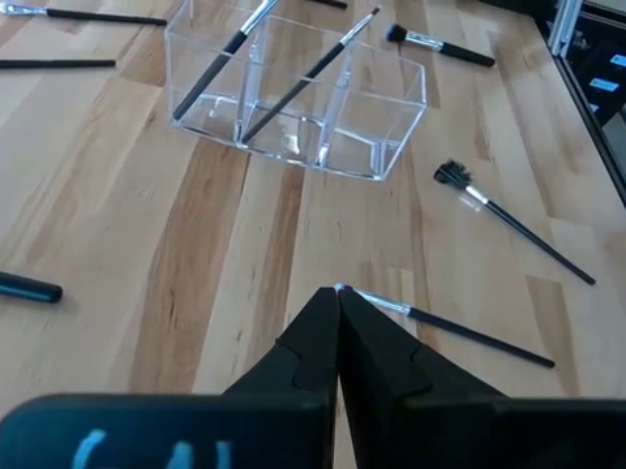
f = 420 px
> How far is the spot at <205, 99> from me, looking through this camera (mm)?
Maybe 364 millimeters.
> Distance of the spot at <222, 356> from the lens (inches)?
It's roughly 9.3 inches from the lens.
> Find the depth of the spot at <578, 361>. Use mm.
Its depth is about 293 millimeters.
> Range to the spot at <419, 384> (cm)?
It's 6.1 centimeters away.
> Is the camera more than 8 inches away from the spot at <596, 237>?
yes
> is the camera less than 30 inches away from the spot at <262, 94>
yes
